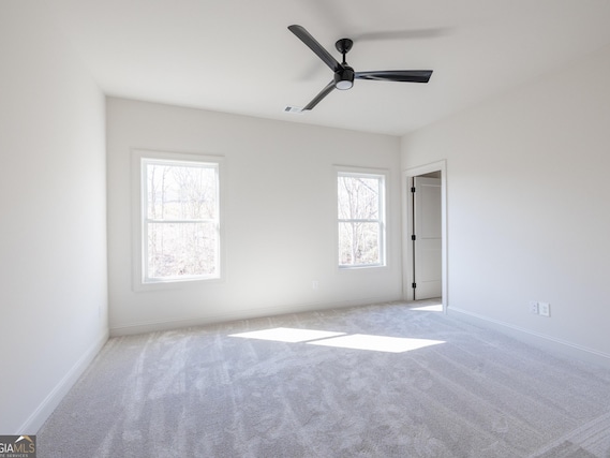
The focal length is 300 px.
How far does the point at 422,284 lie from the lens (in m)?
5.03

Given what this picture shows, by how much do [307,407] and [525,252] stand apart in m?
2.74

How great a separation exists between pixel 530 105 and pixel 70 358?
4.77 meters

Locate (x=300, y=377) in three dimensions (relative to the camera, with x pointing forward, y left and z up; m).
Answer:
(2.44, 0.03, -1.20)

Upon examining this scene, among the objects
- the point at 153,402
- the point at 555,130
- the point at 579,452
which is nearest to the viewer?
the point at 579,452

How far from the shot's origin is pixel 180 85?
10.5 feet

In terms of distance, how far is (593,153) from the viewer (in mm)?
2588

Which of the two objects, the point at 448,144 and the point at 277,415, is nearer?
the point at 277,415

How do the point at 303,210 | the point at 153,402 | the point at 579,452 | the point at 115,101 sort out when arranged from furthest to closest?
the point at 303,210
the point at 115,101
the point at 153,402
the point at 579,452

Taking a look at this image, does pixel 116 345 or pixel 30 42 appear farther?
pixel 116 345

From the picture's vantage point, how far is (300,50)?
8.46 feet

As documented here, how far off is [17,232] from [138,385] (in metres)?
1.40

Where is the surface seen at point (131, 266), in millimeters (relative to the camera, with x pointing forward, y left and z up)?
(3538, 2008, -435)

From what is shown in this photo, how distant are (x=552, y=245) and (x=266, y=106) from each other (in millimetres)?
3462

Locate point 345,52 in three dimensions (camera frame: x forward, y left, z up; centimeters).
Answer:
(250, -34, 147)

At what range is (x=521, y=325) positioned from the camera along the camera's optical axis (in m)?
3.19

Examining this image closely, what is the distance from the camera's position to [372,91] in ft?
10.9

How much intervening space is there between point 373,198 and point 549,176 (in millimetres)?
2406

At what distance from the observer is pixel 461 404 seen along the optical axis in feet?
6.59

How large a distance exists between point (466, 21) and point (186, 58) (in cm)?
231

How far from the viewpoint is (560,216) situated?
2837 millimetres

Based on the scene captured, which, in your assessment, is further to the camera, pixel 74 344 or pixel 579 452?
pixel 74 344

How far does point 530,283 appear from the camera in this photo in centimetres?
311
